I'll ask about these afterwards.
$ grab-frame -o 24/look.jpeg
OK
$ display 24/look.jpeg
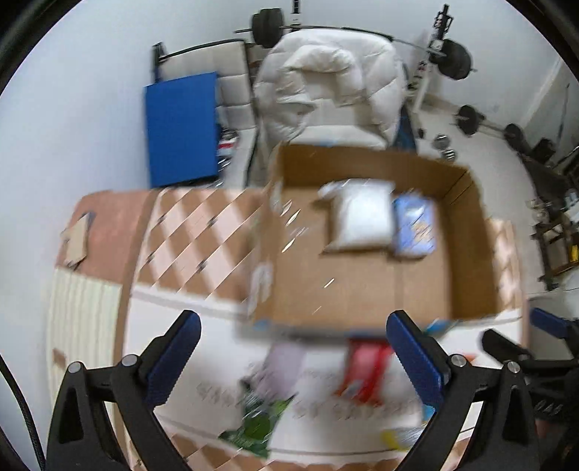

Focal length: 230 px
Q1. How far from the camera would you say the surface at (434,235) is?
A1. 0.350 metres

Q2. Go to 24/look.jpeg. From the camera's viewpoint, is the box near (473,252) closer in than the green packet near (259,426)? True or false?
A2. false

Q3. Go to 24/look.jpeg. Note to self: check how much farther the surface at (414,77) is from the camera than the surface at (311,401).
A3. 1.022 metres

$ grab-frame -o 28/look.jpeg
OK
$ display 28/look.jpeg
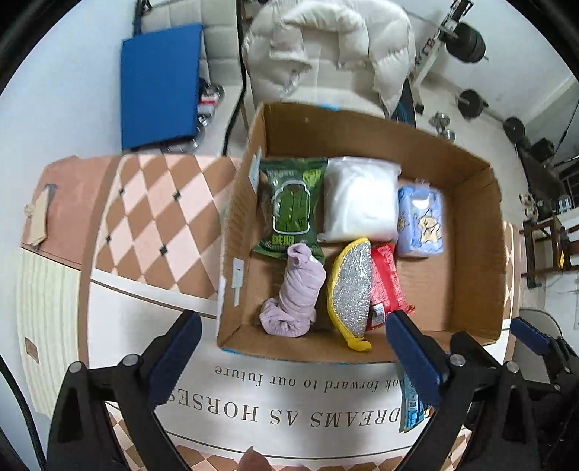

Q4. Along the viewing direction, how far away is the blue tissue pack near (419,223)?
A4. 0.265 metres

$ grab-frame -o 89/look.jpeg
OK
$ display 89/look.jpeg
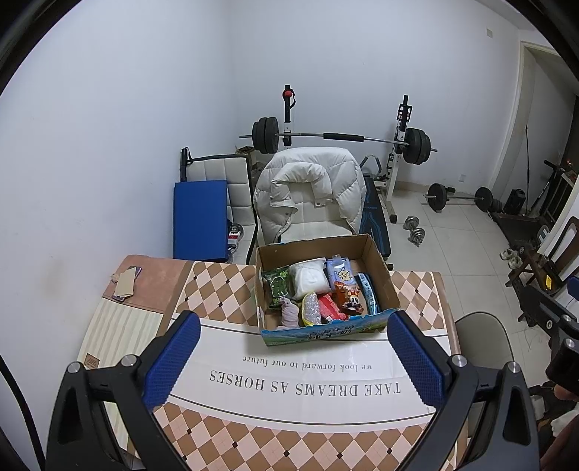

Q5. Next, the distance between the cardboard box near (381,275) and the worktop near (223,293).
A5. 0.448 metres

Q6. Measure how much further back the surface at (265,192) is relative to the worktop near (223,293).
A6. 0.496 metres

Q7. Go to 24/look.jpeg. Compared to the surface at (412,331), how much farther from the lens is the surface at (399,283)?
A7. 0.241 metres

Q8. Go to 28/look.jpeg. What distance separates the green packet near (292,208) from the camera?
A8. 0.238 metres

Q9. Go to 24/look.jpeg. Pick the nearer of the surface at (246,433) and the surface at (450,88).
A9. the surface at (246,433)

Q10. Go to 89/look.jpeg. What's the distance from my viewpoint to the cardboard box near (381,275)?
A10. 0.562 metres

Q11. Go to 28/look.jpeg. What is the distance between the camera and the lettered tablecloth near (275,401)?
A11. 0.244 metres

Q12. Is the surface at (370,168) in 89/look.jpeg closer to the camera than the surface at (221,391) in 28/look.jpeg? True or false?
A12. false

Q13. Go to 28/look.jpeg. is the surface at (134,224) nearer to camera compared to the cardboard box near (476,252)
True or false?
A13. false

